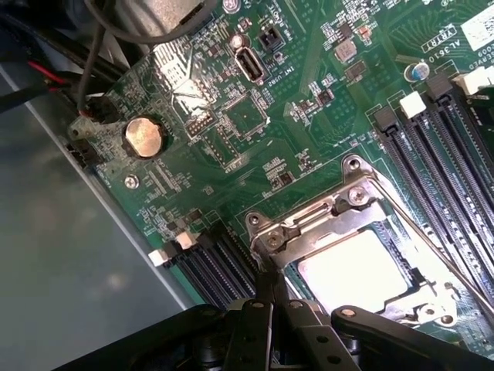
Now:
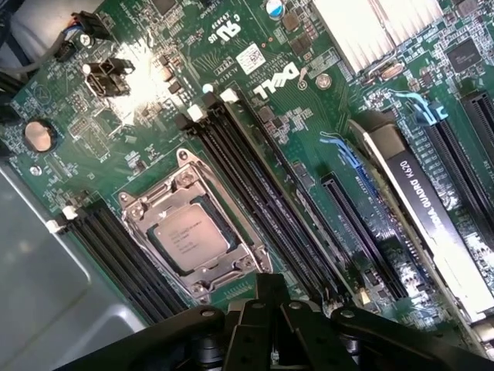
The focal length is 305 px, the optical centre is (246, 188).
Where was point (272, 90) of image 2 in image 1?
out of view
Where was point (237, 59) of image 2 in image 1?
[463, 28]
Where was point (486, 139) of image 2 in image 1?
out of view
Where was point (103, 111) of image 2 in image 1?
[239, 103]
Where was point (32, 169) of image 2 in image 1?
[126, 180]
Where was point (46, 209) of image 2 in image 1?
[140, 233]
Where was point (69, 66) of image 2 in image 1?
[197, 41]
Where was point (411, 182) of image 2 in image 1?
out of view
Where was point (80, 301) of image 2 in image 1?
hidden
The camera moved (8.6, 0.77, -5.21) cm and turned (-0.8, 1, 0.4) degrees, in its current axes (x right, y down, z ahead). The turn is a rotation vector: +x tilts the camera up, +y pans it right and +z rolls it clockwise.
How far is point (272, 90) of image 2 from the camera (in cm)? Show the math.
Same point in image 1: out of view, so can't triangulate
Estimated depth ~ 17.0 cm
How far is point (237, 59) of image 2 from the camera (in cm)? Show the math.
Same point in image 1: (463, 28)
Lens distortion: small
Corrected for the turn = (463, 28) rotated by (0.8, -1, -0.4) degrees = (456, 23)
Parallax in x = 456 - 237 = 219 px
Pixels from centre = 456 - 246 = 210 px
Depth = (focal length * move right - pixels from centre * move ahead) / parallax = (305 * 8.6 - 210 * (-5.21)) / 219 = (2623 - (-1094.1)) / 219 = 3717.1 / 219 = 17.0 cm
